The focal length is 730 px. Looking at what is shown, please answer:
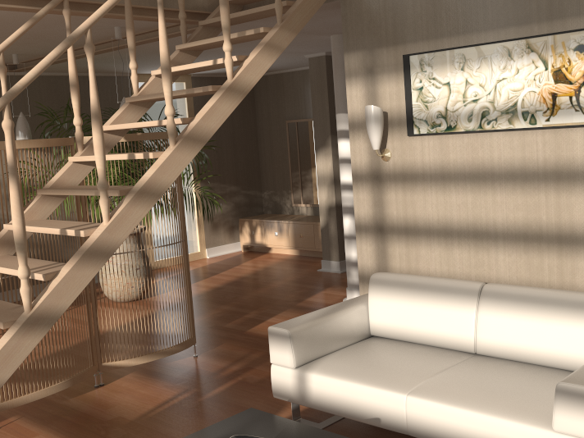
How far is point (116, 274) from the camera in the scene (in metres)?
7.23

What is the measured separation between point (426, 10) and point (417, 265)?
60.4 inches

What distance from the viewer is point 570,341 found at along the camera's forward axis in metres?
3.31

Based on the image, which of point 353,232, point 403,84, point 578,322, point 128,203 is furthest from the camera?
point 353,232

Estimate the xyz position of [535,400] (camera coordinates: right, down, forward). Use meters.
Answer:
(1.02, 0.76, 3.01)

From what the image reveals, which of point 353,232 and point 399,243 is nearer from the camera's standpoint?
point 399,243

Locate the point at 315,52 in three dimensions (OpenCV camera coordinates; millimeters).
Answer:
(248, -1768, 7649)

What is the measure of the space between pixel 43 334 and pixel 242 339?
255 centimetres

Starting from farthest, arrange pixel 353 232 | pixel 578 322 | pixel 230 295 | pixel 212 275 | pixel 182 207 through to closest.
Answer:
pixel 212 275, pixel 230 295, pixel 353 232, pixel 182 207, pixel 578 322

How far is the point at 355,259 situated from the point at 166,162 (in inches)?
123

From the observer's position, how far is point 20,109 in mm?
7871

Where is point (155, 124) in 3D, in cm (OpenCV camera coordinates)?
(-75, -53, 406)

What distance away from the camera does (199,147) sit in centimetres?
387

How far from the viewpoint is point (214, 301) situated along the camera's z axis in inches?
280

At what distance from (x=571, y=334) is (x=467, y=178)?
3.81 feet

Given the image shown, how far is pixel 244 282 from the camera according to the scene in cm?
790

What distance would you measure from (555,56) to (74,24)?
3.49 meters

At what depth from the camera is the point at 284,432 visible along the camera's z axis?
3.16m

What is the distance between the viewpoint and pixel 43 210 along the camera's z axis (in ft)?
14.0

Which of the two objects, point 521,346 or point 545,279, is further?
point 545,279

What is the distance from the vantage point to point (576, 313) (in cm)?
330

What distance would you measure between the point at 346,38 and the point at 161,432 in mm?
2617

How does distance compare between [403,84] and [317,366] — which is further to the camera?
[403,84]
